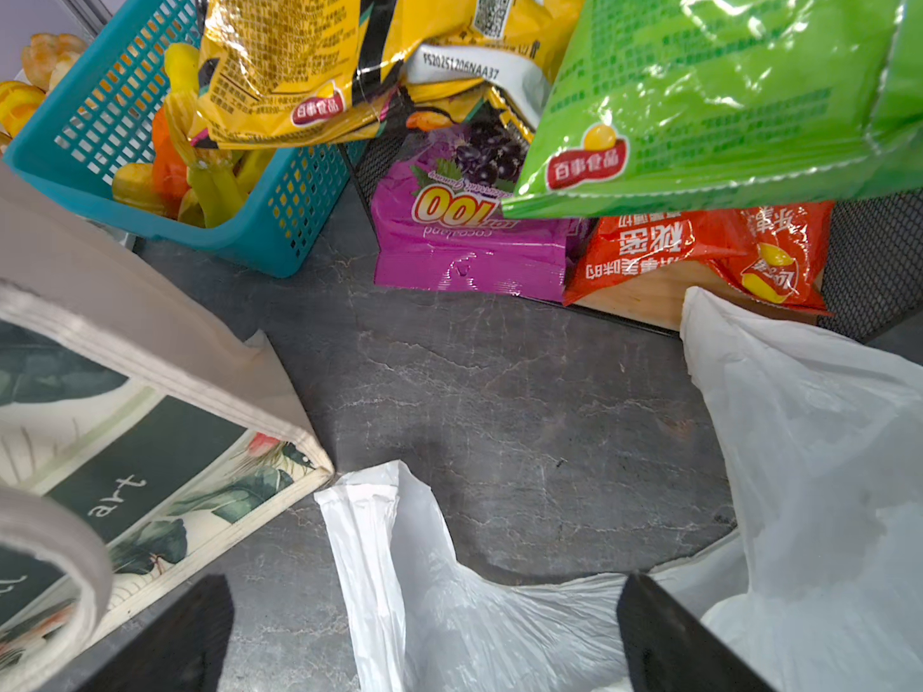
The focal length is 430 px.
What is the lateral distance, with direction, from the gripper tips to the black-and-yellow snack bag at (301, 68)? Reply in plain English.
The left/right gap between the gripper fingers and the black-and-yellow snack bag at (301, 68) measures 4.5 cm left.

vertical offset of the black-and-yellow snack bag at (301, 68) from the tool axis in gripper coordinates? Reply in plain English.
The TCP, moving up or down in the tool frame to center on the black-and-yellow snack bag at (301, 68), needs to go 10.6 cm up.

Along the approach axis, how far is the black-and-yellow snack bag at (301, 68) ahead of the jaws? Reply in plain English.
Ignoring sideways offset, the black-and-yellow snack bag at (301, 68) is ahead of the fingertips along the gripper's pointing direction by 13.5 cm.

